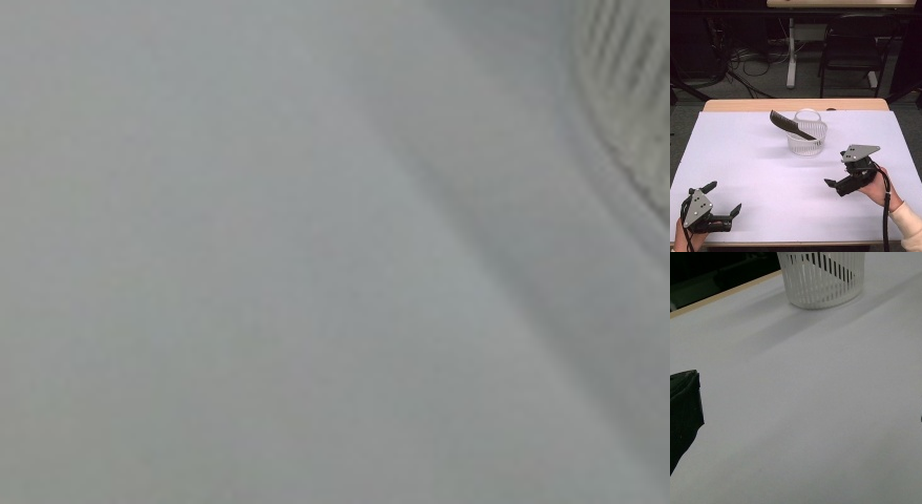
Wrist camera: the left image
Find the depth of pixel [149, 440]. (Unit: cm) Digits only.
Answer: 21.8
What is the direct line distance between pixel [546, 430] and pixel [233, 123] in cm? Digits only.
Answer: 10.5
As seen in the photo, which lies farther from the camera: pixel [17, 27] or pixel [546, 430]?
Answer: pixel [17, 27]
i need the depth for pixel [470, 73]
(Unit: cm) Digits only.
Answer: 28.0
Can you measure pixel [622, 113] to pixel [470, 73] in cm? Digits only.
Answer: 4.4
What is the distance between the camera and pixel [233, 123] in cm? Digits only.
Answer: 26.7
